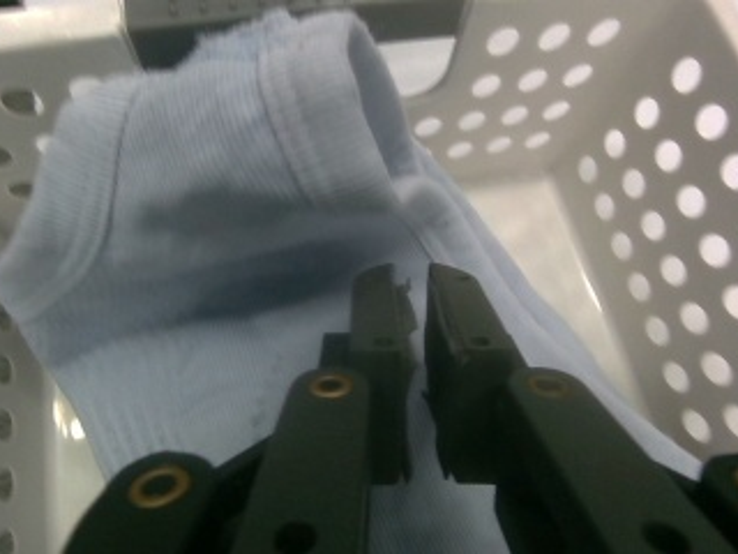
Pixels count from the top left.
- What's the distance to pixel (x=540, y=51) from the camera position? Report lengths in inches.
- About 5.4 inches from the camera.
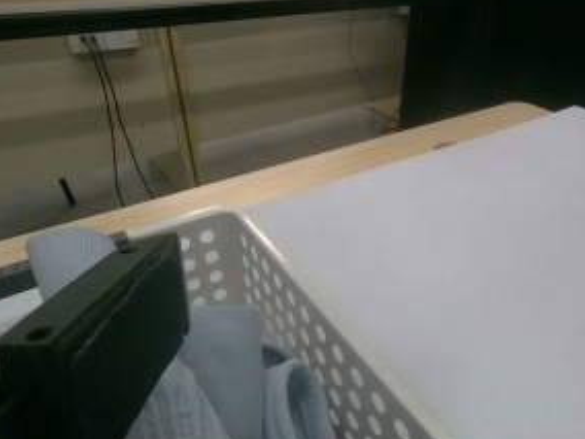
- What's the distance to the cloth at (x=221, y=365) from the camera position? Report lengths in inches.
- About 7.5 inches from the camera.
